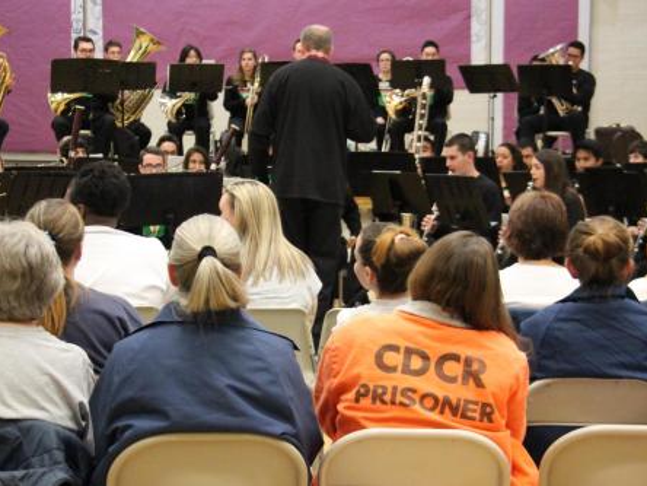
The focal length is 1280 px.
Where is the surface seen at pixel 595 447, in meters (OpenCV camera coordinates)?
(0.62, 0.46, 2.90)

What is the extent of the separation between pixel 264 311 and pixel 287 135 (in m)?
2.58

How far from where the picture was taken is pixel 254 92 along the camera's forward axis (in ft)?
34.6

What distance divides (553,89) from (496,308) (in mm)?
8123

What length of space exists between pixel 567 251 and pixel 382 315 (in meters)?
0.87

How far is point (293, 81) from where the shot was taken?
6.88m

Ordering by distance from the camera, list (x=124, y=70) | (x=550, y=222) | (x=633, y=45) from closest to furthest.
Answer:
(x=550, y=222), (x=124, y=70), (x=633, y=45)

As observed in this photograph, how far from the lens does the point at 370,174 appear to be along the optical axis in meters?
8.29

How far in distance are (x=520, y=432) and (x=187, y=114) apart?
910 centimetres

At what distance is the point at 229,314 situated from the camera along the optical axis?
2.90 meters

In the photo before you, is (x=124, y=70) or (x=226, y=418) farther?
(x=124, y=70)

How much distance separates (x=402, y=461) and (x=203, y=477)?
1.42ft

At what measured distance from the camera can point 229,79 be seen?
1162 centimetres

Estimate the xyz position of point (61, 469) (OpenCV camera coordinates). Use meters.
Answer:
(-0.56, 0.49, 2.75)

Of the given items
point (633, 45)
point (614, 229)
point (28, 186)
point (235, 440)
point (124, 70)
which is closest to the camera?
point (235, 440)

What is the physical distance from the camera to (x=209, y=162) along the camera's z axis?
907cm

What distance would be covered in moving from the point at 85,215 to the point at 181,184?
1.90m

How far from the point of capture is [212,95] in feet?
35.4

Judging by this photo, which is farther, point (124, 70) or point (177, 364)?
point (124, 70)

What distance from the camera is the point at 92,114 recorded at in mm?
11267

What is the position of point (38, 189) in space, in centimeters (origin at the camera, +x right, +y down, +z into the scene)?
(-158, -30, 710)

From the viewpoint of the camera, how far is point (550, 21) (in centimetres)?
1351

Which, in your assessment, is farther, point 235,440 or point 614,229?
point 614,229
